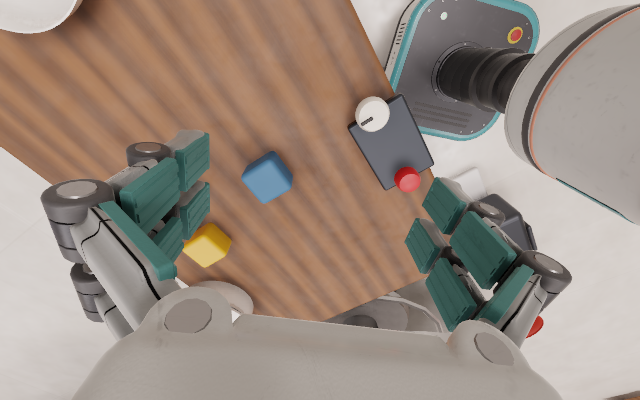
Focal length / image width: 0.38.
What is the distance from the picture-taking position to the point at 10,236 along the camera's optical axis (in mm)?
1509

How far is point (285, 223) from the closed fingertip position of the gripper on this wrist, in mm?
355

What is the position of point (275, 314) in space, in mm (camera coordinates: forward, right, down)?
(632, -107, 276)

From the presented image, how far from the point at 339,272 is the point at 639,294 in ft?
8.770

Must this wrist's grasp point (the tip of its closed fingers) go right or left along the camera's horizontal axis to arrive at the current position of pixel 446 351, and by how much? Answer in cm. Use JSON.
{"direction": "right", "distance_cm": 2.7}

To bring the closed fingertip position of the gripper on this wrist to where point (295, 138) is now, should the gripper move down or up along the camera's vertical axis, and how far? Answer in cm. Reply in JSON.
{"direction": "up", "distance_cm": 9.3}

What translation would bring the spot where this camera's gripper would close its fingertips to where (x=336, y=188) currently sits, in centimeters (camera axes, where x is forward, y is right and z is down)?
(31.0, 2.9, -1.7)

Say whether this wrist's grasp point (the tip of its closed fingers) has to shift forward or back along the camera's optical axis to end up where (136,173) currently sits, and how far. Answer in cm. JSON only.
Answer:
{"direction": "back", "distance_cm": 6.2}

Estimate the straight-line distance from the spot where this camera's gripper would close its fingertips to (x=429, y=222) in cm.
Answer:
6.7

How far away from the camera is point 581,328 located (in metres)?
2.085

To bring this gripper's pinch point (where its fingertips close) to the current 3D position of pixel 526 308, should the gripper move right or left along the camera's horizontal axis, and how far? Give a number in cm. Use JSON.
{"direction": "right", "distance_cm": 5.9}

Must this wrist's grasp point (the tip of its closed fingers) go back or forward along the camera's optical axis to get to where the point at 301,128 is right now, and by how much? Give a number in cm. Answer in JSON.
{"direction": "forward", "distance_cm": 25.5}

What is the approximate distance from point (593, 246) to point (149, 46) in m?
2.385

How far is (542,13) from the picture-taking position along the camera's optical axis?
1.017 metres

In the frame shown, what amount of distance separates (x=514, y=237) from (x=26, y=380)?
393.7 centimetres

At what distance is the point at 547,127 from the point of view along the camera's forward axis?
42.4cm

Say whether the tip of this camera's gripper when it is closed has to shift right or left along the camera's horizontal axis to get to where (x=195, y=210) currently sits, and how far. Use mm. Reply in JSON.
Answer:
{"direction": "left", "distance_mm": 61}

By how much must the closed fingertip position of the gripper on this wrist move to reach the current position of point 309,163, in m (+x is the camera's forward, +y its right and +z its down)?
(0.285, -0.017, -0.057)

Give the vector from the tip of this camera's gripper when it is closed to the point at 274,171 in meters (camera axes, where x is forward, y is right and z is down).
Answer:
(0.239, -0.067, -0.039)

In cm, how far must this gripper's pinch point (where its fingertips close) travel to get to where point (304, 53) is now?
28.2
